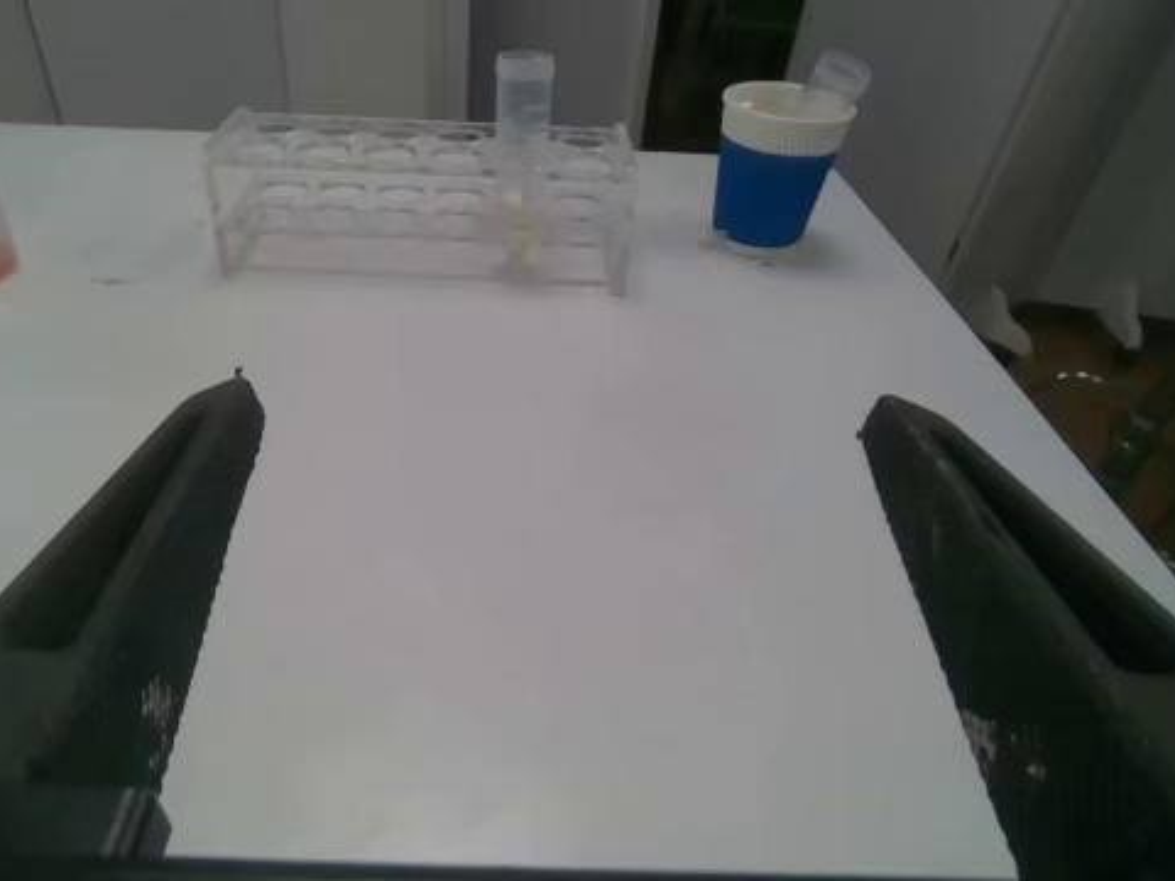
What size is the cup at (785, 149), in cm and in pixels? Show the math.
Real span ≈ 10.1 cm
Endpoints: (778, 244), (791, 83)
Span in the image = sqrt((791 - 778)^2 + (244 - 83)^2) = 162 px
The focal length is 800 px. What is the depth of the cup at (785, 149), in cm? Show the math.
Distance from the camera = focal length * real span / span in the image = 800 * 10.1 / 162 = 49.9 cm
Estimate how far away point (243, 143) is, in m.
0.456
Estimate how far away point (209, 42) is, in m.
1.273
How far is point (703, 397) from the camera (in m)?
0.388
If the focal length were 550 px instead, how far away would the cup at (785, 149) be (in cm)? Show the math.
Distance from the camera = focal length * real span / span in the image = 550 * 10.1 / 162 = 34.3 cm
